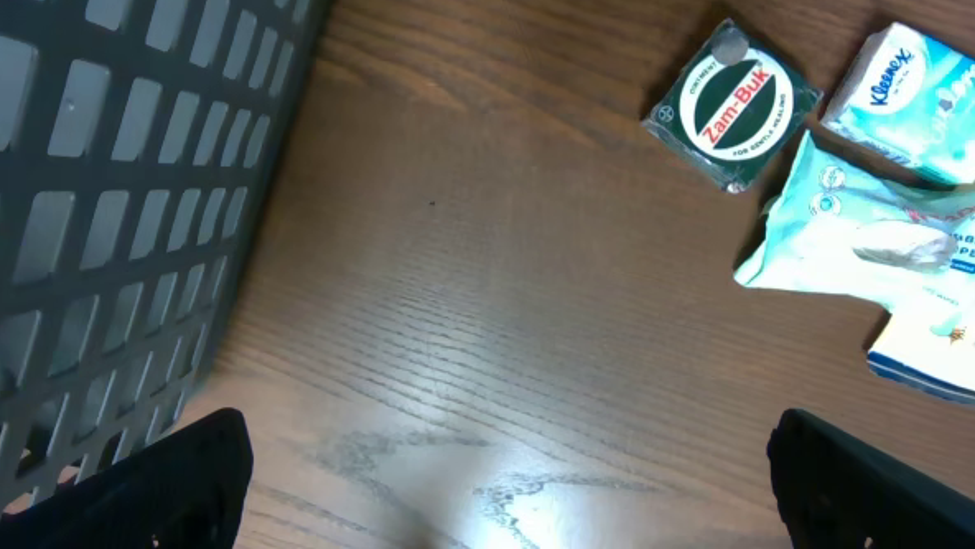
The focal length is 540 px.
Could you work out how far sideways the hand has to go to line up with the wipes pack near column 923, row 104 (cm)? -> Right by 20.3 centimeters
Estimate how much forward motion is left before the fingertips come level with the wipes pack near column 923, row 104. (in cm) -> 19.2 centimeters
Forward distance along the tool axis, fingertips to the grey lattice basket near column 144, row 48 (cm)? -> 9.4 centimeters
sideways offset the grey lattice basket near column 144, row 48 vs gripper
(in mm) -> Left by 104 millimeters
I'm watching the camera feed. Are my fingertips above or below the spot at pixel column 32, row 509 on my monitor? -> Above
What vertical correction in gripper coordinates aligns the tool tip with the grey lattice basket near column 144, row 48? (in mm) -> Up by 58 millimeters
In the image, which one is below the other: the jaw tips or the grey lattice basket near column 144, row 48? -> The jaw tips
